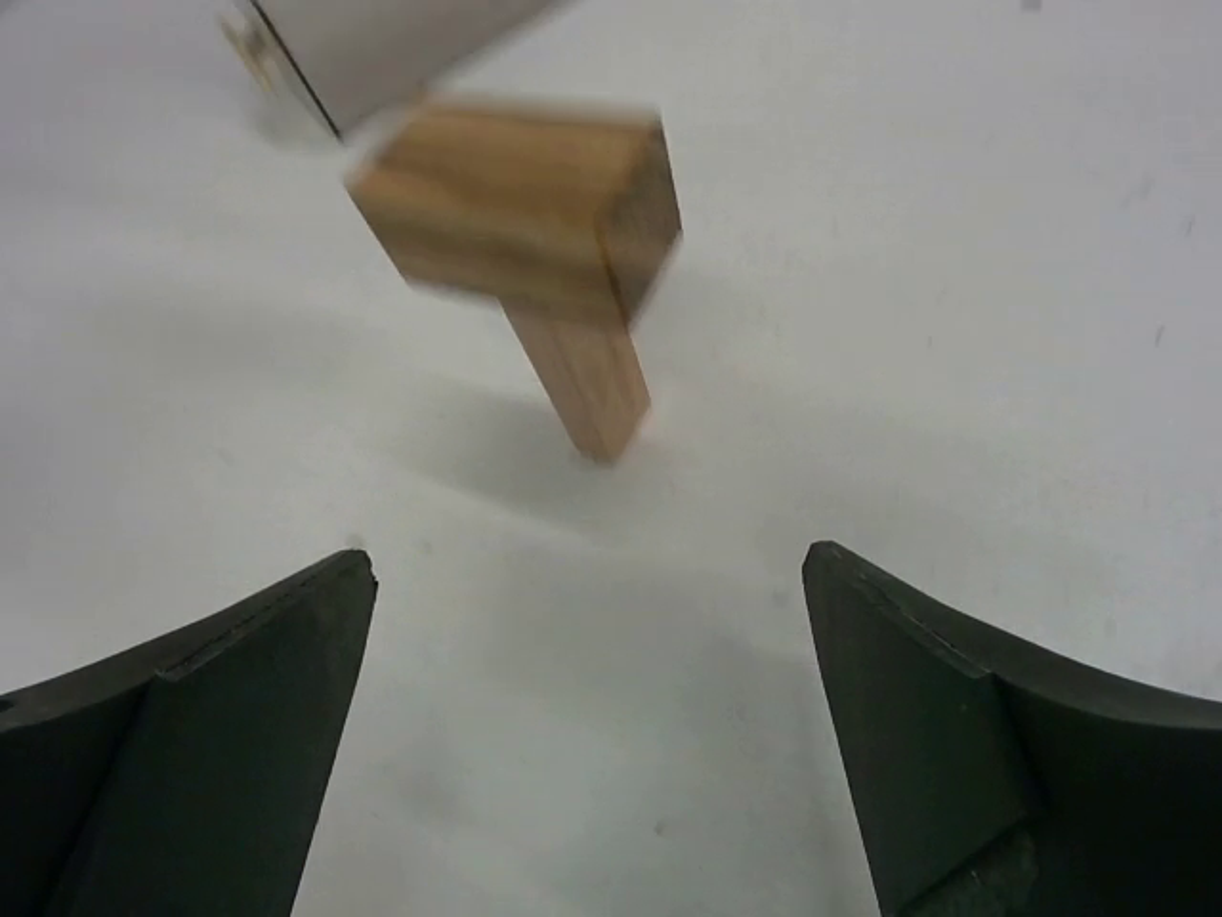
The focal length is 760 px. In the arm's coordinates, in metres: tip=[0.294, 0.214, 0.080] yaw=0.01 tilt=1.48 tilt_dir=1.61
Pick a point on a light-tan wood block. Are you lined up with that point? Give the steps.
Light-tan wood block: pixel (537, 209)
Spot straight below the gripper: (647, 662)
Error right in the picture ~ 0.002 m
Error up in the picture ~ 0.048 m
Picture right, in the arm's axes = (cos(yaw), sin(yaw)) = (cos(0.01), sin(0.01)) = (1.000, 0.010)
Picture up, in the arm's axes = (-sin(yaw), cos(yaw)) = (-0.010, 1.000)
Move = error right * picture right + error up * picture up = 0.002 * (1.000, 0.010) + 0.048 * (-0.010, 1.000) = (0.002, 0.048) m
Target = tip + move = (0.294, 0.214) + (0.002, 0.048) = (0.296, 0.262) m
Distance to move = sqrt(0.002**2 + 0.048**2) = 0.048 m
Lined up (within 0.02 m)? 0.048 >= 0.02, so no
